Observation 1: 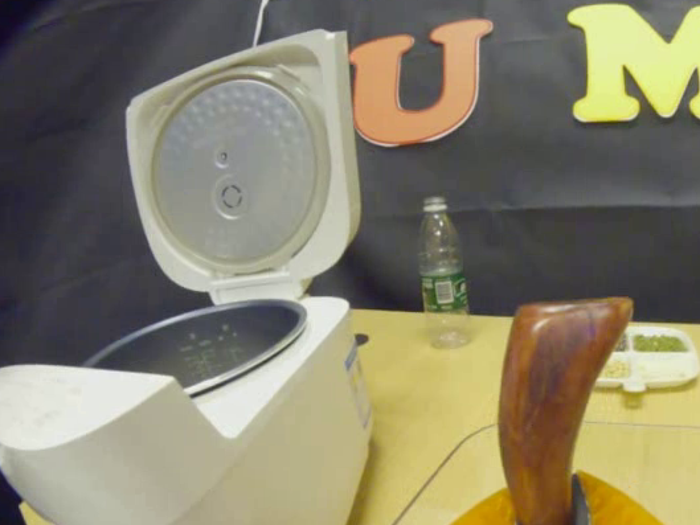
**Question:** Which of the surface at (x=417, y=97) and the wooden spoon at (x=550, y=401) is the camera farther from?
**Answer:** The surface at (x=417, y=97).

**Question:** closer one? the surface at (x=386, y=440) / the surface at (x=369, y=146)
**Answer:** The surface at (x=386, y=440).

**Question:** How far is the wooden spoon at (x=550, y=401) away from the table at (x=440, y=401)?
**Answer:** 14.8 inches.

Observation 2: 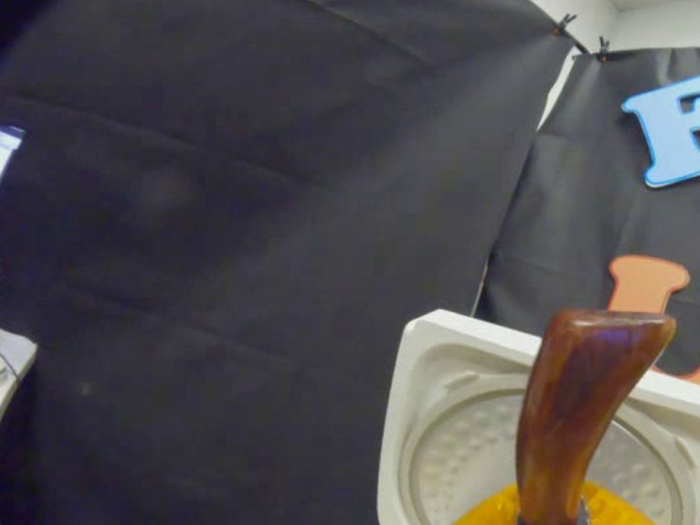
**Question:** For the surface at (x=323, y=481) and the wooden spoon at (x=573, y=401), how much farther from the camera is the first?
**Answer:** 34.0 inches.

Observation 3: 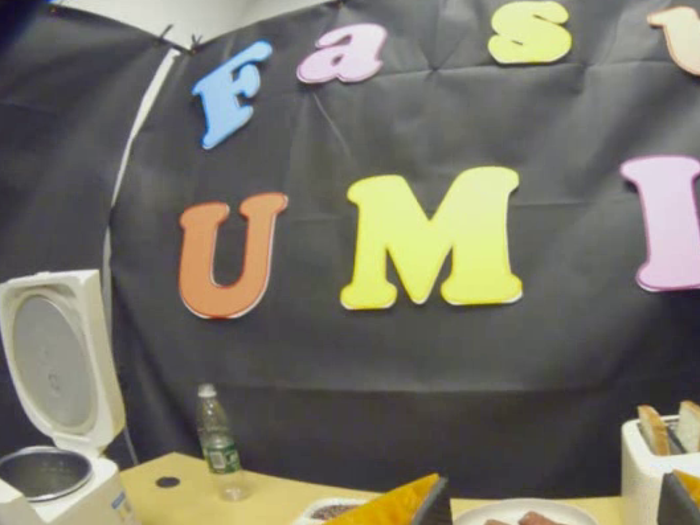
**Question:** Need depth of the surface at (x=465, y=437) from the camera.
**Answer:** 28.0 inches.

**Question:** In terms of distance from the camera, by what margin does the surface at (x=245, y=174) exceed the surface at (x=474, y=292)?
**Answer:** 11.6 inches.

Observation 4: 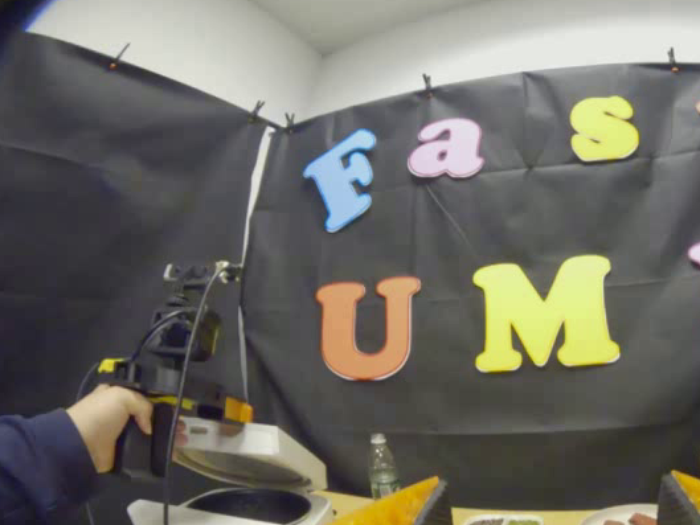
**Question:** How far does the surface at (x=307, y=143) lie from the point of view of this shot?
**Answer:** 61.8 inches.

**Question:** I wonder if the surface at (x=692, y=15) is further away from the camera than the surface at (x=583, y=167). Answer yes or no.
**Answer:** Yes.

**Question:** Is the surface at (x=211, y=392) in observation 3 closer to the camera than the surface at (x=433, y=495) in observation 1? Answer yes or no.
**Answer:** No.

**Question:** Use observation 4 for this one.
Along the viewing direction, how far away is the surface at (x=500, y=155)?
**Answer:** 46.9 inches.

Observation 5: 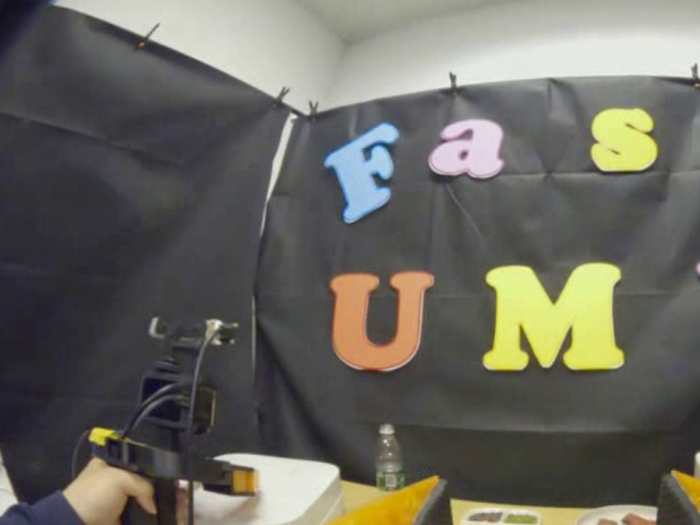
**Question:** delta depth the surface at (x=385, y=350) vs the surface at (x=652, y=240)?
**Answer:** 11.1 inches.

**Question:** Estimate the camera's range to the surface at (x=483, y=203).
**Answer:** 47.5 inches.

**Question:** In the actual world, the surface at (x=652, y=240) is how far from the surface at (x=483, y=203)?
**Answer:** 20.1 inches.

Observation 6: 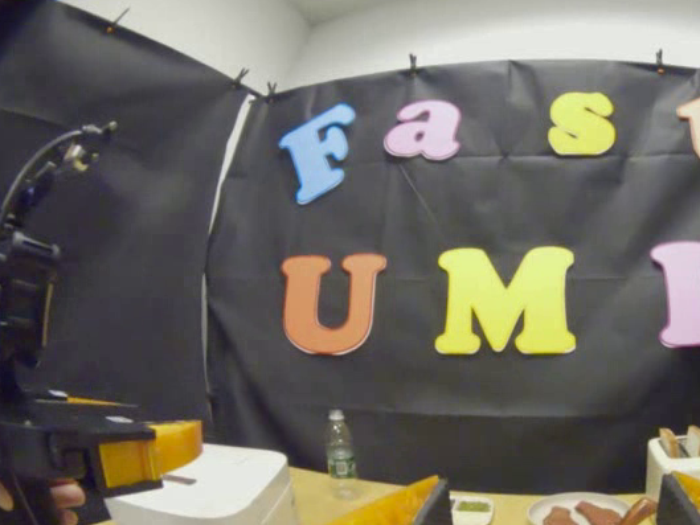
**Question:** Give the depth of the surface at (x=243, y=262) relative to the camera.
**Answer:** 53.6 inches.

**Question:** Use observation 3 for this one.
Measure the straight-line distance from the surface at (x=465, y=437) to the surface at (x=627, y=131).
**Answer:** 30.7 inches.

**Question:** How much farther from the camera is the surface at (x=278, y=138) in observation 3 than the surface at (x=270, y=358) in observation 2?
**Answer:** 5.7 inches.

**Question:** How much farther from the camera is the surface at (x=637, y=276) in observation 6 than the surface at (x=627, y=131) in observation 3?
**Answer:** 6.9 inches.

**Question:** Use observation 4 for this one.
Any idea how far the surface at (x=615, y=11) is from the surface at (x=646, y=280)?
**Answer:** 66.5 inches.

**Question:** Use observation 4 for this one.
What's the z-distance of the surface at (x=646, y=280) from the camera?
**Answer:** 32.7 inches.

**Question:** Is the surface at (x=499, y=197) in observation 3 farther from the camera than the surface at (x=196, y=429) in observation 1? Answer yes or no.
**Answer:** Yes.

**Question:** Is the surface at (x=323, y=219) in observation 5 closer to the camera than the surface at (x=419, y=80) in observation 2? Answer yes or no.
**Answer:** No.

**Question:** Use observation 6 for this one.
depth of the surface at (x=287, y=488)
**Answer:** 22.5 inches.

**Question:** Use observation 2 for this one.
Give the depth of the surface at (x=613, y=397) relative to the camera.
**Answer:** 2.9 inches.

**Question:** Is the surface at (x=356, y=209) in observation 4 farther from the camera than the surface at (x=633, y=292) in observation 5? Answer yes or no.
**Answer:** Yes.

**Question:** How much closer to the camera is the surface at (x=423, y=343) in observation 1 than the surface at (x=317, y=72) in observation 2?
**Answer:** 11.7 inches.

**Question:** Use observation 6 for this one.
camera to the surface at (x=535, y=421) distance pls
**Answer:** 35.1 inches.

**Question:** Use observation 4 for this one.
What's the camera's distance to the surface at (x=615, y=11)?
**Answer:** 57.2 inches.

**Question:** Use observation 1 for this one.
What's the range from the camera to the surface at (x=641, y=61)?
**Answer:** 21.9 inches.

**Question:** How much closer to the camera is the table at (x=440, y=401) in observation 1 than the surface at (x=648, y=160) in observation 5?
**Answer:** 21.4 inches.

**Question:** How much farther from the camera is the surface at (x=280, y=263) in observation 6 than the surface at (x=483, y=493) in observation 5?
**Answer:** 15.6 inches.

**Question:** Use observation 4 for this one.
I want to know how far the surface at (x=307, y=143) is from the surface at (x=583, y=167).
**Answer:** 39.4 inches.

